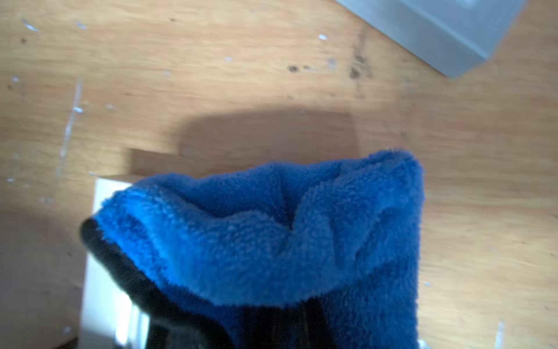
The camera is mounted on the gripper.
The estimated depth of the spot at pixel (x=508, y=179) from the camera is 4.2 inches.
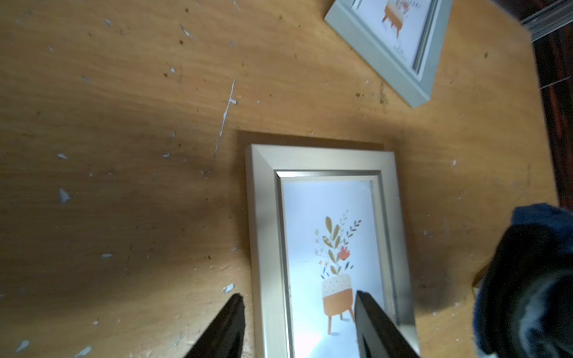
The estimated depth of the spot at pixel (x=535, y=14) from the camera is 17.6 inches.
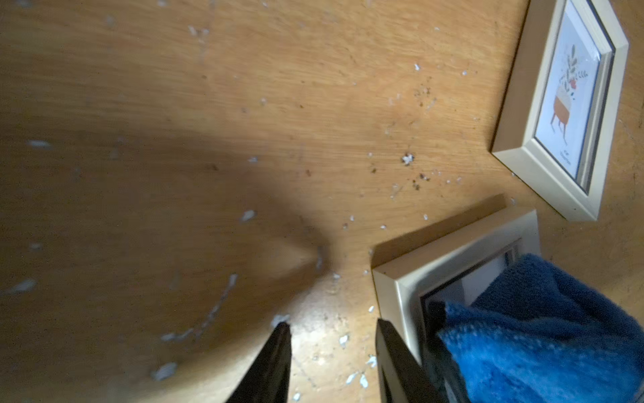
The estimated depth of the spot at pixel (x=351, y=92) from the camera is 5.0 inches.
